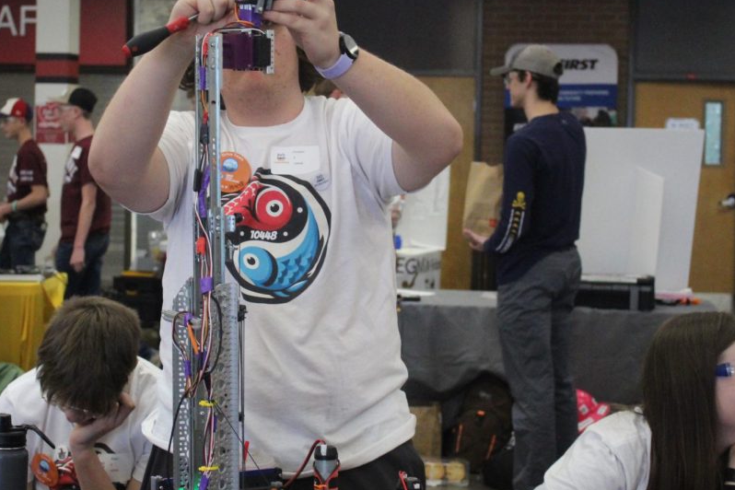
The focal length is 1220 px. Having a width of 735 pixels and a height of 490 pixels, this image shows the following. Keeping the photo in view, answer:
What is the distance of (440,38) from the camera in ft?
34.1

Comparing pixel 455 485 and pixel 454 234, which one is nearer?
pixel 455 485

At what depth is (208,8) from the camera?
4.49 feet

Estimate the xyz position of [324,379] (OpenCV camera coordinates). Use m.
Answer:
(-0.06, 0.19, 1.74)

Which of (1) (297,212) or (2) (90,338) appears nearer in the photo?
(1) (297,212)

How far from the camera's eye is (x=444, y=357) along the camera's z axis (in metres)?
5.34

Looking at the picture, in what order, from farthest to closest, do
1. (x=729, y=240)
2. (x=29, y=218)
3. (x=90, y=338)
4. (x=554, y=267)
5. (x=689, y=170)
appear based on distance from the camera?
(x=729, y=240) > (x=29, y=218) > (x=689, y=170) > (x=554, y=267) > (x=90, y=338)

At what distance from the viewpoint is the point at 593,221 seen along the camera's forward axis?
544 cm

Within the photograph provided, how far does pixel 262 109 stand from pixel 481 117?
8.71 metres

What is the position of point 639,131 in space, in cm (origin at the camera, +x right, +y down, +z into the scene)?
(120, -50, 541)

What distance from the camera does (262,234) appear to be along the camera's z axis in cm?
176

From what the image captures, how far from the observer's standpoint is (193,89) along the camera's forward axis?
154 cm

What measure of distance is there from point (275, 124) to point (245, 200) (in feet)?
0.44

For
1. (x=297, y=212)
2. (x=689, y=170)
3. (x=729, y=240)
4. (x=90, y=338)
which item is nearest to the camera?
(x=297, y=212)

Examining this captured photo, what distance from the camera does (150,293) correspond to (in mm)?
8488

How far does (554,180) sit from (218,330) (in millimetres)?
3163

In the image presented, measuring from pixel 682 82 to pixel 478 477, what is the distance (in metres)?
5.82

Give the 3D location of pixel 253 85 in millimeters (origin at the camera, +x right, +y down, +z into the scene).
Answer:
(-166, -234, 1780)

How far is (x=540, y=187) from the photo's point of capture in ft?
14.3

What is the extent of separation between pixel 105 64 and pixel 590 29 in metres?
4.21

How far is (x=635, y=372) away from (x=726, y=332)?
10.8ft

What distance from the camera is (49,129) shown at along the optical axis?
27.0ft

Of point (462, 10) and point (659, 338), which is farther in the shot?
point (462, 10)
